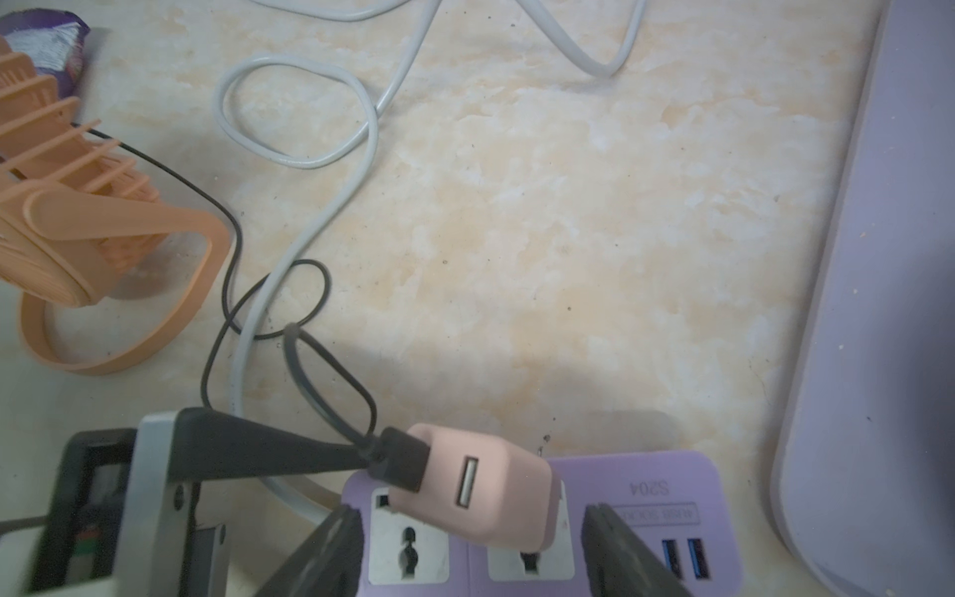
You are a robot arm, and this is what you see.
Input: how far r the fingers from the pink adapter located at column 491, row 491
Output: 7 mm.
